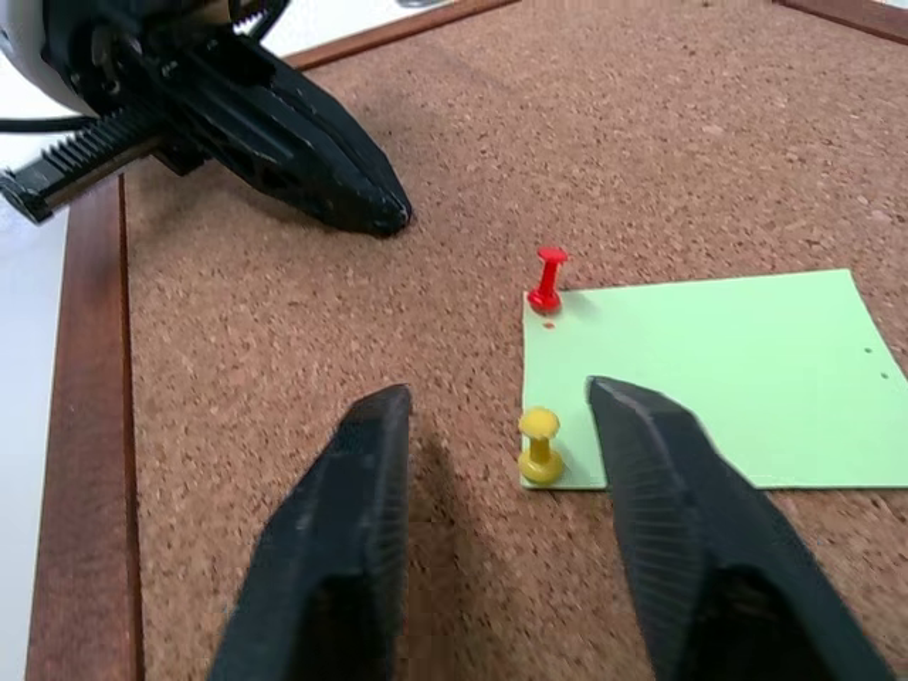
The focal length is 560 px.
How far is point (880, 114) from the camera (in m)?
0.16
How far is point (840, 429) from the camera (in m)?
0.10
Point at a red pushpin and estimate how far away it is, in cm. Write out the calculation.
Position in the image: (546, 278)
Endpoints: (542, 314), (551, 248)
Span in the image = sqrt((551 - 542)^2 + (314 - 248)^2) = 67 px
Physical span: about 1.5 cm
Depth = focal length * physical span / span in the image = 560 * 1.5 / 67 = 12.5 cm
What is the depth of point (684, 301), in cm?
12.4
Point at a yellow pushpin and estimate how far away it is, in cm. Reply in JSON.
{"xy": [538, 444], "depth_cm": 9.5}
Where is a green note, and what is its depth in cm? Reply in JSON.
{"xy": [704, 382], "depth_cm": 11.0}
